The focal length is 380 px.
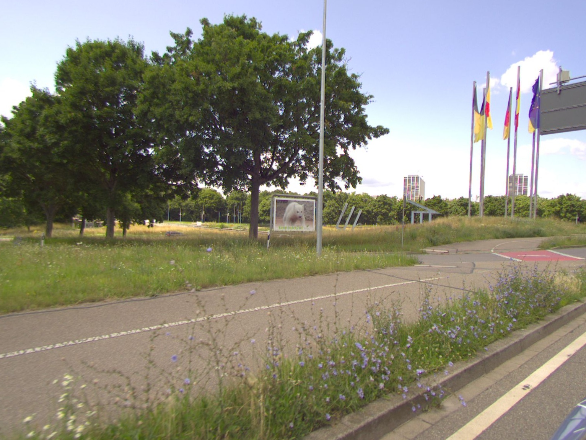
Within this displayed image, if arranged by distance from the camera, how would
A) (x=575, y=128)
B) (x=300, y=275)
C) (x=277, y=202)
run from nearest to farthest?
(x=300, y=275) → (x=575, y=128) → (x=277, y=202)

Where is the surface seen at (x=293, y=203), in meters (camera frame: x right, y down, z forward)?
(0.07, -2.58, 60.43)

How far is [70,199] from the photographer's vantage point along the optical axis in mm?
35600

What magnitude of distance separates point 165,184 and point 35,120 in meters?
9.25

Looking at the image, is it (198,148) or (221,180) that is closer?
(198,148)

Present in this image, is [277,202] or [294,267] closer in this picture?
[294,267]

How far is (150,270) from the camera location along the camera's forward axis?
7.27m

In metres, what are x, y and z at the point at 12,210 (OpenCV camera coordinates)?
(-56.08, -1.89, 74.55)

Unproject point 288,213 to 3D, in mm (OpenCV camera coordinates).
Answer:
(-637, -933, 60095)

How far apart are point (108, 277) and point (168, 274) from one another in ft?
3.50

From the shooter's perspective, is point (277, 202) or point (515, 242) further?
point (277, 202)

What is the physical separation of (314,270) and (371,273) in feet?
4.33

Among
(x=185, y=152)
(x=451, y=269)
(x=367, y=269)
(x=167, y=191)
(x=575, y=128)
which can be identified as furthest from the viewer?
(x=167, y=191)

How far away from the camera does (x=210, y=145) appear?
22.1 metres

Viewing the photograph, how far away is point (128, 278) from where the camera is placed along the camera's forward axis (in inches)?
255

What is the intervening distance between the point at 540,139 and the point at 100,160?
5100cm

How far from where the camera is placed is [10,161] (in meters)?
28.5

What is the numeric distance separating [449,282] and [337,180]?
1577 centimetres

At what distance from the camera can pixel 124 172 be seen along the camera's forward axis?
27495mm

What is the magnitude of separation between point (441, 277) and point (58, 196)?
3478cm

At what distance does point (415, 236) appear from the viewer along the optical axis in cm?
2577

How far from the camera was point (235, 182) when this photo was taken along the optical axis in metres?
22.6

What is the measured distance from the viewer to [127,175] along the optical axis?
85.7 ft
